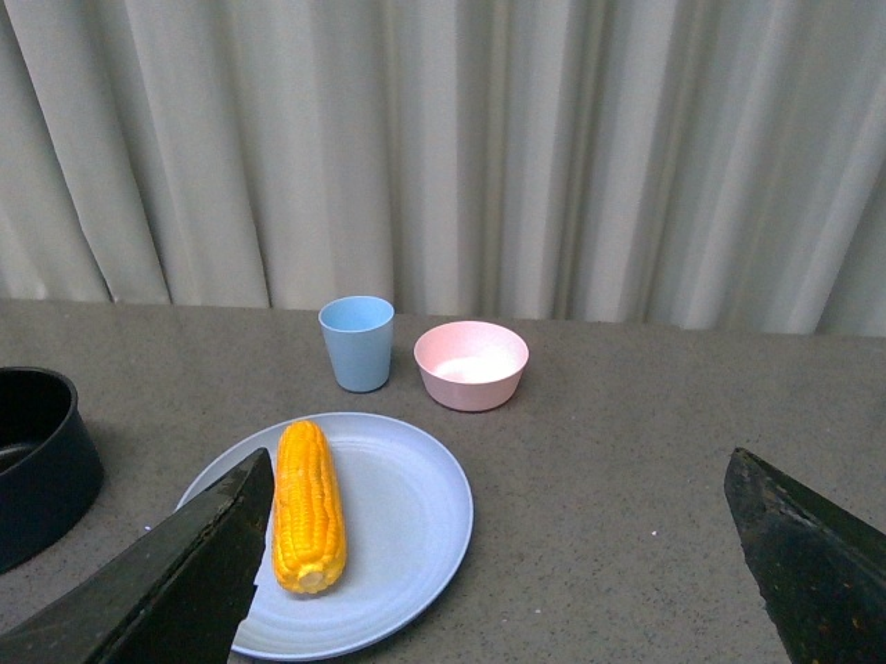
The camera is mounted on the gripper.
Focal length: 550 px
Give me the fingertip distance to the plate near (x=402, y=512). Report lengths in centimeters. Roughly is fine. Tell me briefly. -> Measured from the fingertips, the plate near (x=402, y=512) is 36 centimetres away.
